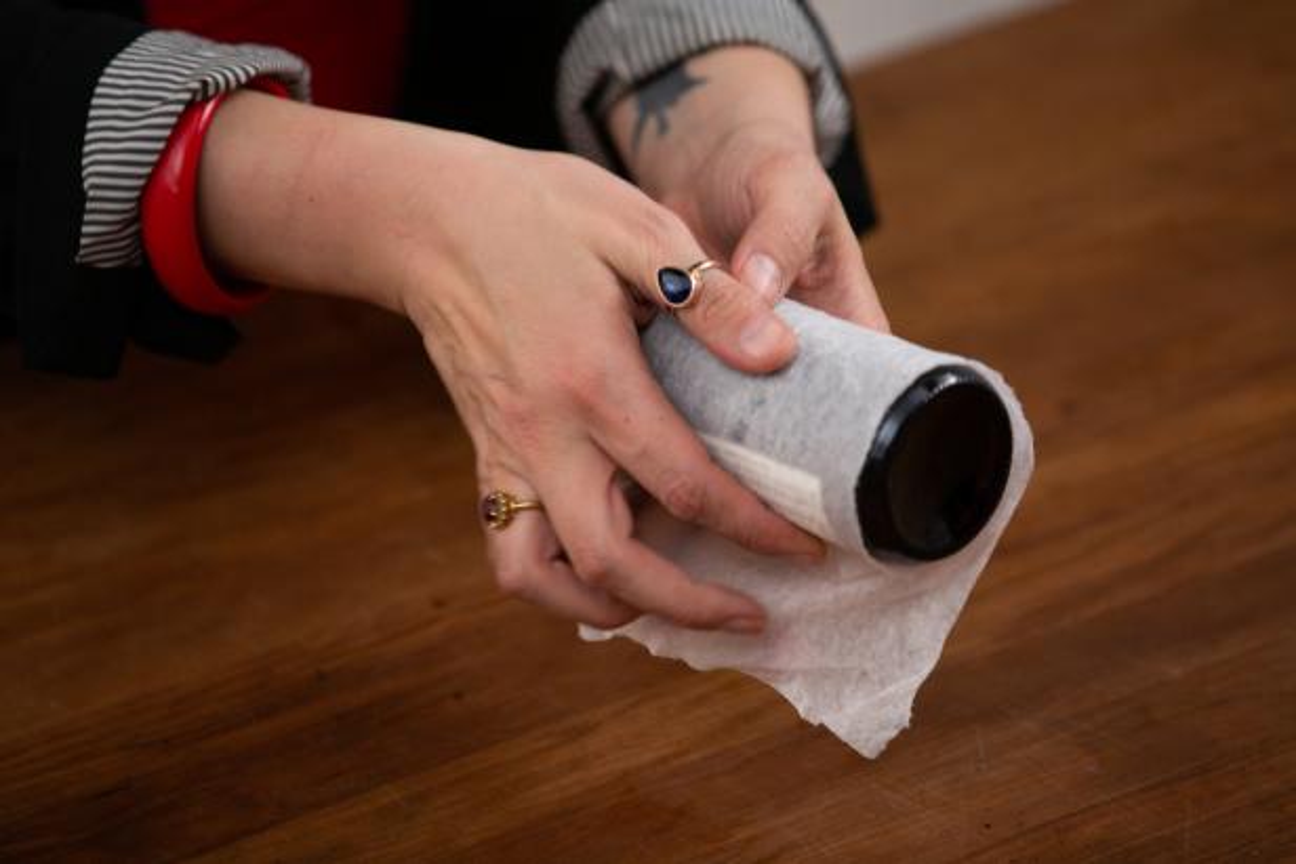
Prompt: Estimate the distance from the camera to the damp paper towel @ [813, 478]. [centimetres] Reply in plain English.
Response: The depth is 63 centimetres.

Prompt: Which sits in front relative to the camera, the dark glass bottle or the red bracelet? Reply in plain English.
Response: That's the dark glass bottle.

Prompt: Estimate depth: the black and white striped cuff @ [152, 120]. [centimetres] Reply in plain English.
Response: About 72 centimetres.

